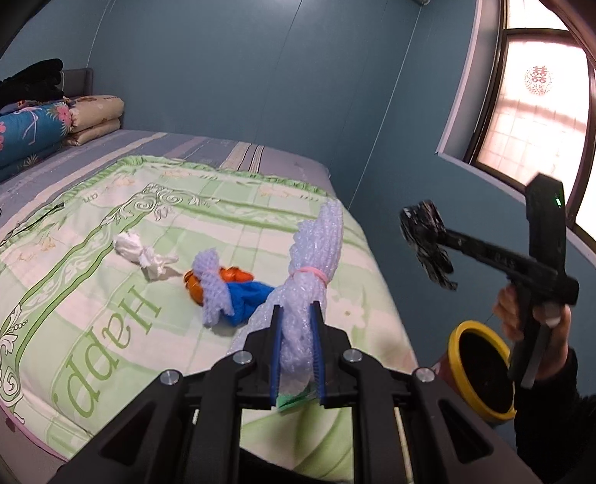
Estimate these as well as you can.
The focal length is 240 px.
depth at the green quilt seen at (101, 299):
27.3 centimetres.
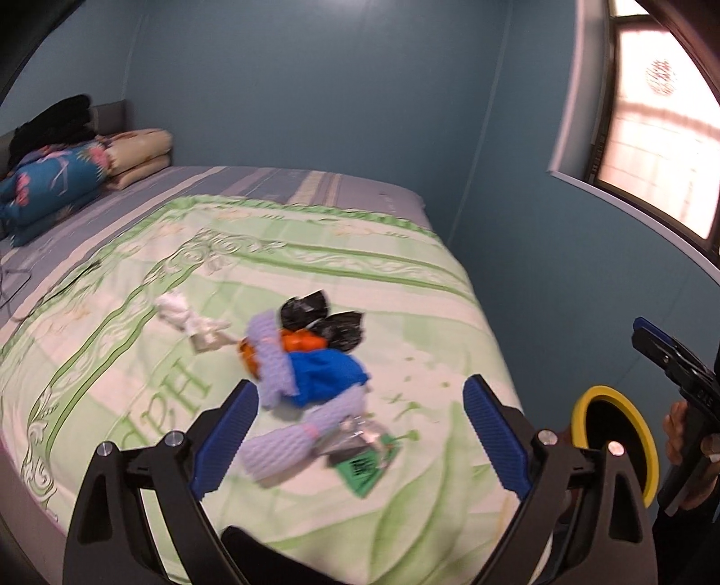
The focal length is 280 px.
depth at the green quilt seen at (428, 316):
47.2 centimetres.
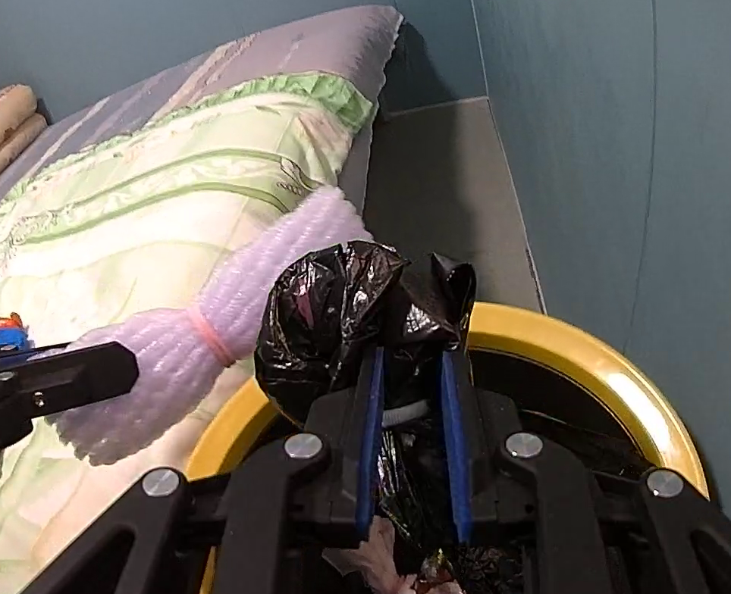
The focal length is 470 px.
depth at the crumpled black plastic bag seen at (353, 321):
11.5 centimetres.
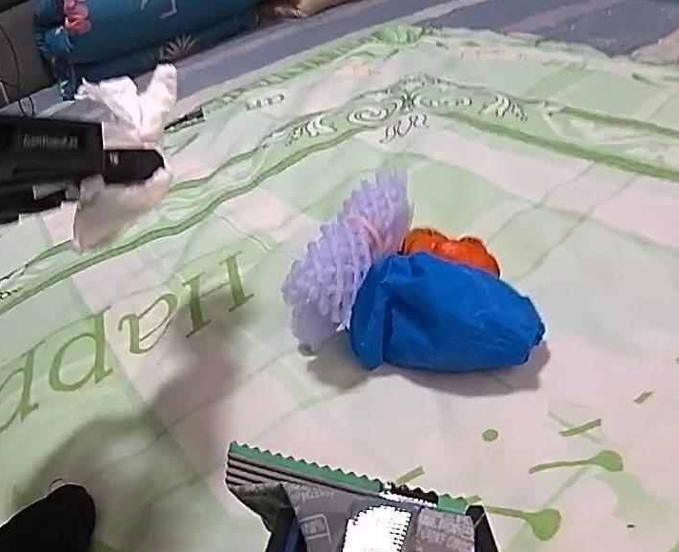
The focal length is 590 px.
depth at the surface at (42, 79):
168.5 centimetres.
